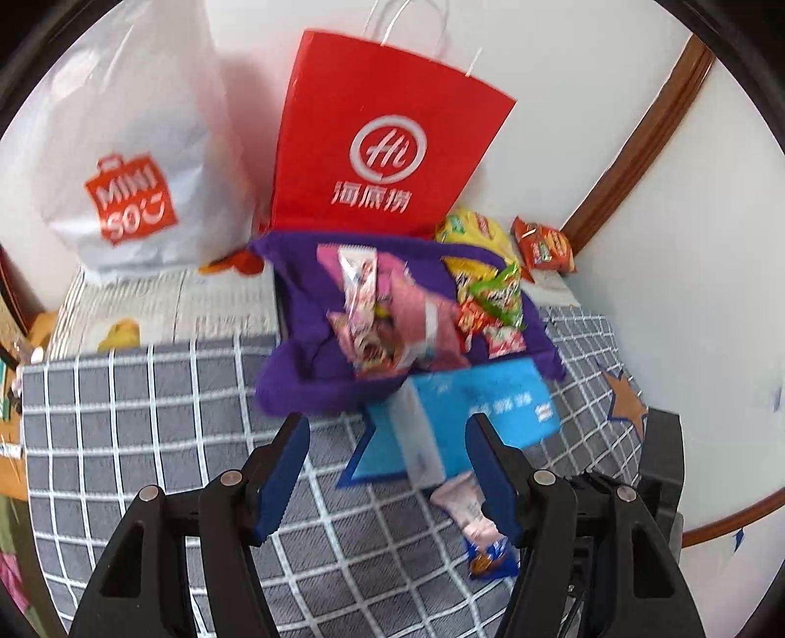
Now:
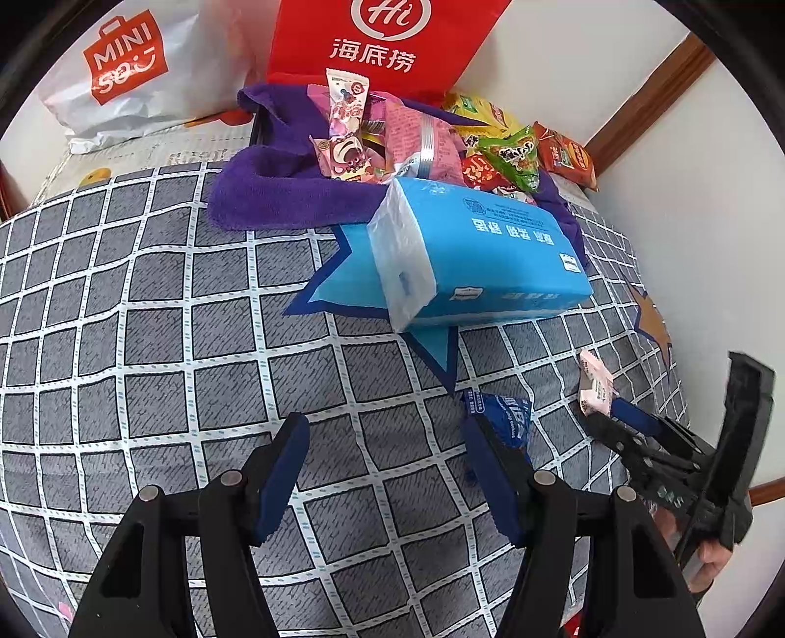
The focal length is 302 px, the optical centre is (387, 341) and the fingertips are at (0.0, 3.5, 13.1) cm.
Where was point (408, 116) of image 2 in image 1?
[414, 296]
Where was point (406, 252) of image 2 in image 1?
[421, 443]
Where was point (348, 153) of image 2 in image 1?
[366, 347]
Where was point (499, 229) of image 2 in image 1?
[489, 408]
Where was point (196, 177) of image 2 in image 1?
[233, 358]
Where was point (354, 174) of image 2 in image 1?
[373, 365]
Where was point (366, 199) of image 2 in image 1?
[384, 387]
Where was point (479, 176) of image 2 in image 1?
[471, 324]
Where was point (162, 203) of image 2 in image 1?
[208, 384]
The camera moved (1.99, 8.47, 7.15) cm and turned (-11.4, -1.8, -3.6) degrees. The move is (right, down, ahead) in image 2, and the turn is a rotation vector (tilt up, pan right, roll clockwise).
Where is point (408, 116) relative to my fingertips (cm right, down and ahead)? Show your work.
In image 1: (414, 296)
Lens distortion: too large to triangulate
Depth by eye ~ 18.6 cm
Right of the camera ~ 1.7 cm
Down from the camera ~ -17.5 cm
From the fingertips = (right, down, depth) - fingertips = (1.7, -17.5, 18.6) - (0.0, 3.5, 13.1) = (1.7, -21.0, 5.5) cm
Between the fingers? no
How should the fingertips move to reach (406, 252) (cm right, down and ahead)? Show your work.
In image 1: (421, 443)
Lens distortion: too large to triangulate
Depth by eye ~ 16.2 cm
Right of the camera = (x - centre x) * depth / focal length = (406 - 387) * 16.2 / 302 = 1.0 cm
Down from the camera = (y - centre y) * depth / focal length = (252 - 341) * 16.2 / 302 = -4.8 cm
From the fingertips = (right, down, depth) - fingertips = (1.0, -4.8, 16.2) - (0.0, 3.5, 13.1) = (1.0, -8.3, 3.1) cm
Between the fingers? no
